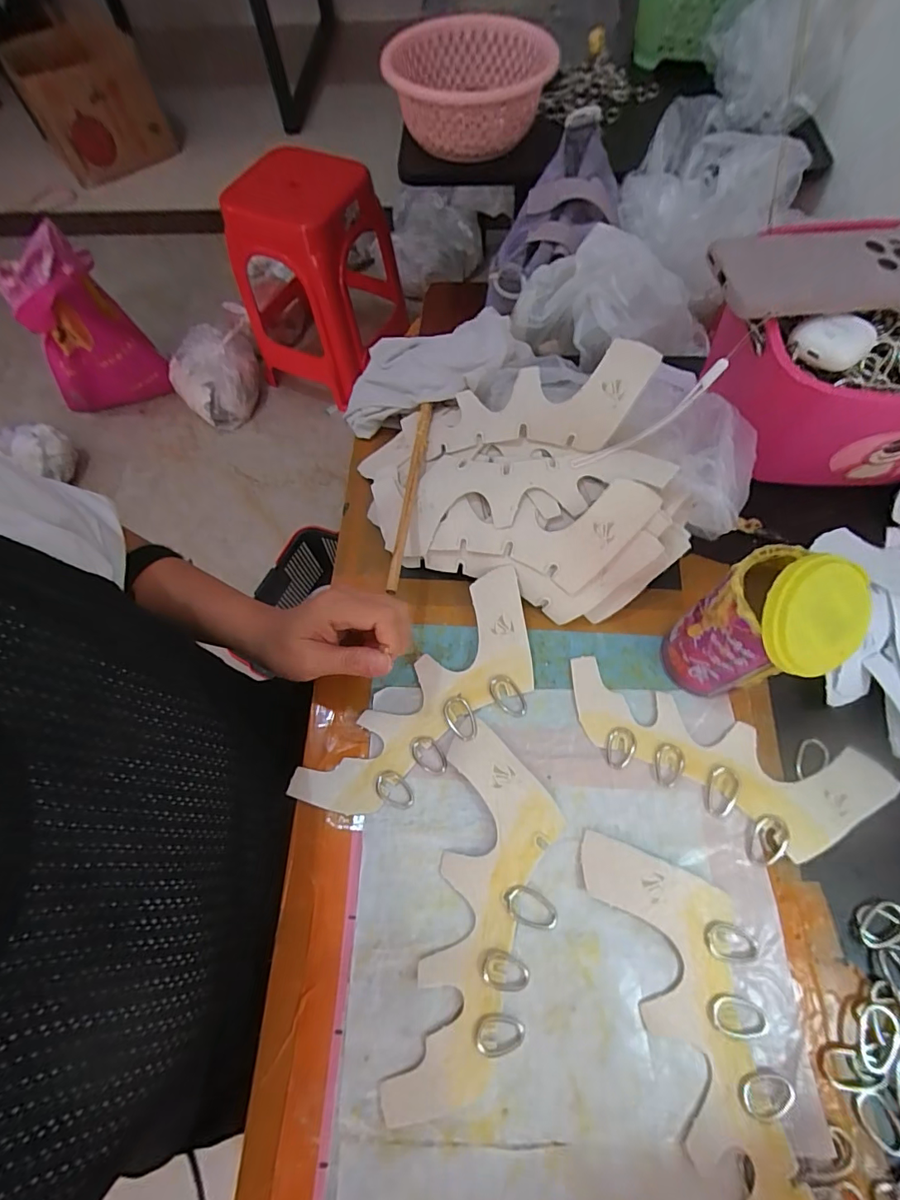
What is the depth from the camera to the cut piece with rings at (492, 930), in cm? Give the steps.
Edge pixels: (489, 727), (407, 1127)
Real size across the line of sight ≈ 26.4 cm
Size in pixels = sqrt((489 - 407)^2 + (1127 - 727)^2) = 408 px
Focal length ≈ 480 px
Depth = focal length * real size / size in pixels = 480 * 26.4 / 408 = 31.1 cm
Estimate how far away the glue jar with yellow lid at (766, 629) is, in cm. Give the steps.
Edge pixels: (662, 642), (872, 606)
Real size across the line of sight ≈ 13.7 cm
Size in pixels = sqrt((872 - 662)^2 + (642 - 606)^2) = 213 px
Depth = focal length * real size / size in pixels = 480 * 13.7 / 213 = 30.9 cm
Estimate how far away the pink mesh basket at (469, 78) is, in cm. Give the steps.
Edge pixels: (379, 67), (559, 67)
Real size across the line of sight ≈ 25.0 cm
Size in pixels = 559 - 379 = 180 px
Depth = focal length * real size / size in pixels = 480 * 25.0 / 180 = 66.7 cm
